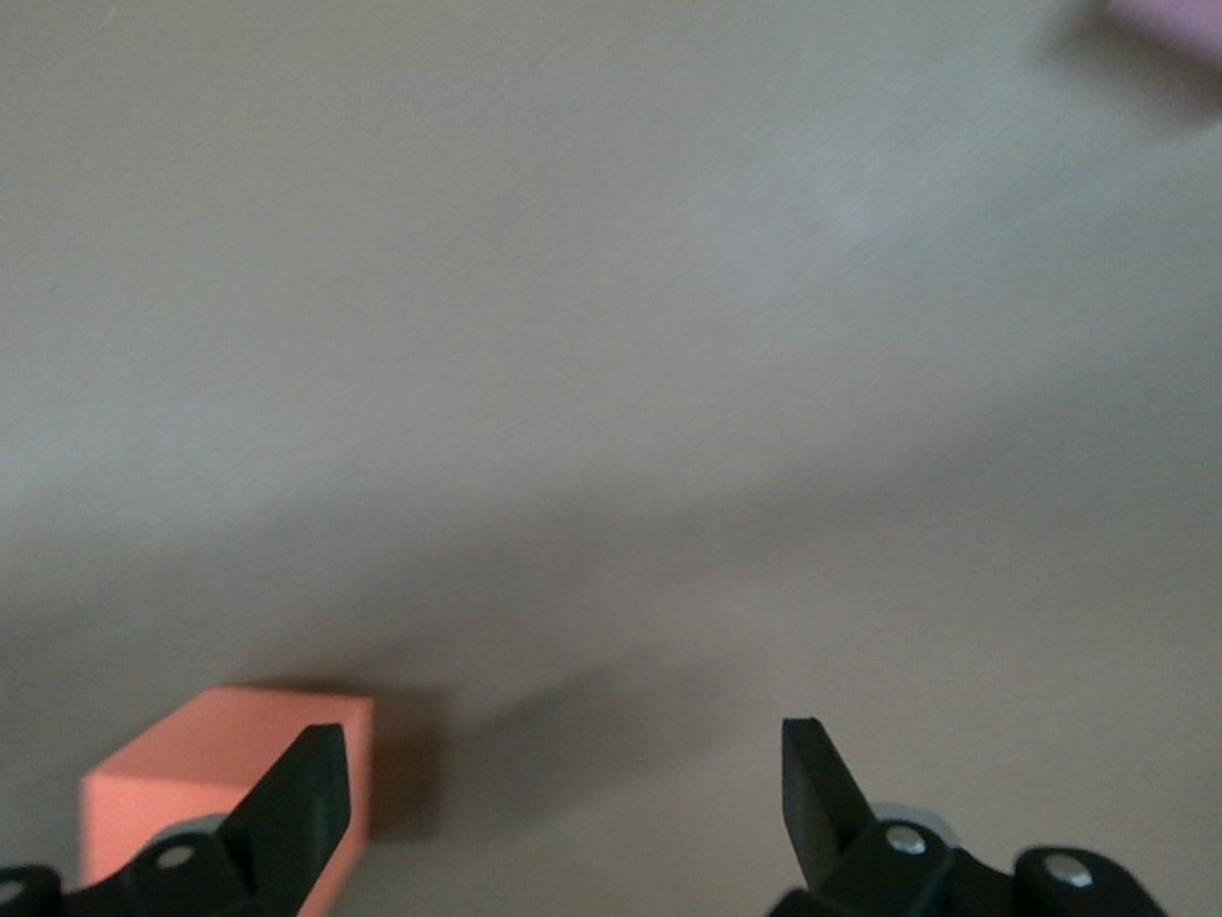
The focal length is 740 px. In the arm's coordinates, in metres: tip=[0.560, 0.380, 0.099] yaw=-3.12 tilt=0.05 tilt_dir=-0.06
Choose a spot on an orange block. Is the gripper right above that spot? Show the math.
Orange block: at (201, 759)
Where the gripper would land: (598, 597)
Gap right in the image: about -0.117 m
Gap up in the image: about -0.035 m
Image right, in the arm's axes = (cos(yaw), sin(yaw)) = (cos(-3.12), sin(-3.12)) = (-1.000, -0.022)
Image up, in the arm's axes = (-sin(yaw), cos(yaw)) = (0.022, -1.000)
Move = gap right * image right + gap up * image up = -0.117 * (-1.000, -0.022) + (-0.035) * (0.022, -1.000) = (0.116, 0.038) m
Goal = tip + move = (0.560, 0.380) + (0.116, 0.038) = (0.676, 0.418) m
Length of the move = sqrt(0.116^2 + 0.038^2) = 0.122 m
Lined up (within 0.02 m)? 0.122 >= 0.02, so no
